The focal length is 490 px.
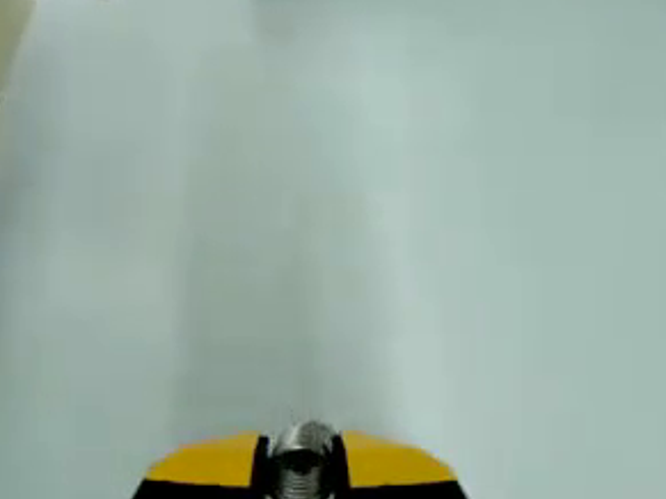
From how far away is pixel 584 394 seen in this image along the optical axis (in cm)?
19.1

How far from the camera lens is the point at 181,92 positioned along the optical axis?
25.2 centimetres

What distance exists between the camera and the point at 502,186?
0.23 m

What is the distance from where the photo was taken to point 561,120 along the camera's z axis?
23.9 centimetres

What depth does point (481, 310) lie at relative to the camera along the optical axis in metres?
0.21

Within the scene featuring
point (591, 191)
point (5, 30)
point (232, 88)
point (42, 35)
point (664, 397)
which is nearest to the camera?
point (664, 397)

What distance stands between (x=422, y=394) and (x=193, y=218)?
0.13 m

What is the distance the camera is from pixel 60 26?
28.0cm

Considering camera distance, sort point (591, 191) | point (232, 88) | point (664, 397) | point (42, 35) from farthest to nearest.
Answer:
point (42, 35) → point (232, 88) → point (591, 191) → point (664, 397)

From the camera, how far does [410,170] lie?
0.23 meters

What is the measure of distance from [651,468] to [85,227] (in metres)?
0.31

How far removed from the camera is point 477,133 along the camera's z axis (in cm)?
23.7

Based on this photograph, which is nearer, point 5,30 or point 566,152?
point 566,152

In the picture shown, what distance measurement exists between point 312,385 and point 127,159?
0.498ft

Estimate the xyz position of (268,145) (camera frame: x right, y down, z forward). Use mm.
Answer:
(-32, -52, 238)

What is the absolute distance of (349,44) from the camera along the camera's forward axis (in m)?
0.26

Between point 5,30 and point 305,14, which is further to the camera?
point 5,30

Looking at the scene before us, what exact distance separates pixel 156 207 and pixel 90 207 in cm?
3.9

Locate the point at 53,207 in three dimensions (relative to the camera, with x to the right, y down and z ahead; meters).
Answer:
(-0.151, -0.021, 0.230)

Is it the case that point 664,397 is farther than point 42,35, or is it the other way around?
point 42,35

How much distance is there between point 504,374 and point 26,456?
0.23 m

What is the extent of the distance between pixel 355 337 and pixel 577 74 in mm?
202

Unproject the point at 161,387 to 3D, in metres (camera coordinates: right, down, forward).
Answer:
(-0.075, 0.063, 0.198)
